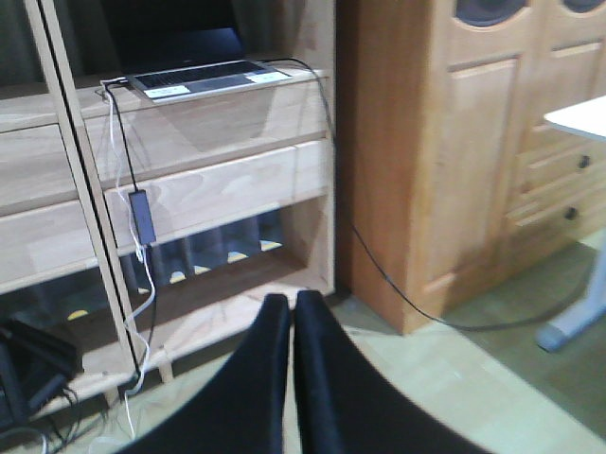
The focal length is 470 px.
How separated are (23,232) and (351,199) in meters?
0.856

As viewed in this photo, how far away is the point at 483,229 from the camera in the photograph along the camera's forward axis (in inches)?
55.56

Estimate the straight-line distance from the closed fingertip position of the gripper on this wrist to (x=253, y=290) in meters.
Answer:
1.330

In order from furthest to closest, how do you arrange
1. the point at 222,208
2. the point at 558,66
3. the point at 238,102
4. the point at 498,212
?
1. the point at 498,212
2. the point at 558,66
3. the point at 222,208
4. the point at 238,102

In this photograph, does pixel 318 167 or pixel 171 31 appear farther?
pixel 318 167

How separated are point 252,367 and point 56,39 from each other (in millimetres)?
886

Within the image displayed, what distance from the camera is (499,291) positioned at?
157.0 centimetres

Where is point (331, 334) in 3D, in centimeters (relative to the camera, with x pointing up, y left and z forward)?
(-2.5, -0.8, 9.3)

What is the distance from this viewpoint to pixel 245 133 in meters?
1.061

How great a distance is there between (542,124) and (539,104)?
0.247 feet

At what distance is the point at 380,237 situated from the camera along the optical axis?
1.348 metres

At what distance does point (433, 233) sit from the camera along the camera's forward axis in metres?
1.282

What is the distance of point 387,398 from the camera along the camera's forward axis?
0.073m

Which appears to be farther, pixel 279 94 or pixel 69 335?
pixel 69 335

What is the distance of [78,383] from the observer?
113.5 centimetres

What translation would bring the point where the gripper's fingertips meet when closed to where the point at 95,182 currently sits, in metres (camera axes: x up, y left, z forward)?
(0.080, 0.392, 0.811)

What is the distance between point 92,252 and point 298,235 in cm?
68.8

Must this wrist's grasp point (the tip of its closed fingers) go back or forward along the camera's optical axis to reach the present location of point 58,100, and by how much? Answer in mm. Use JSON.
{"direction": "forward", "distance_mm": 721}

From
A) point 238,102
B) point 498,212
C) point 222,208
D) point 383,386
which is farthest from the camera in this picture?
point 498,212

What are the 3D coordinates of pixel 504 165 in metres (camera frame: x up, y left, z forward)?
(0.120, -0.598, 1.339)

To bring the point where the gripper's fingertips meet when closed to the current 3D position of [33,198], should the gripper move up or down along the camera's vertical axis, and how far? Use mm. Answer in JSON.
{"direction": "up", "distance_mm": 47}

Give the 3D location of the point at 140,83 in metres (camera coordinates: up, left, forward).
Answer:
(0.257, 0.317, 0.977)

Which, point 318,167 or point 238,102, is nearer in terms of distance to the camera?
point 238,102

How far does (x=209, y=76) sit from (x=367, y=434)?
3.385 feet

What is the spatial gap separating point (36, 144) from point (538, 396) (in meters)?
1.286

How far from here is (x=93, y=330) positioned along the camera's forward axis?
1.293 metres

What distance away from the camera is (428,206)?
1224 mm
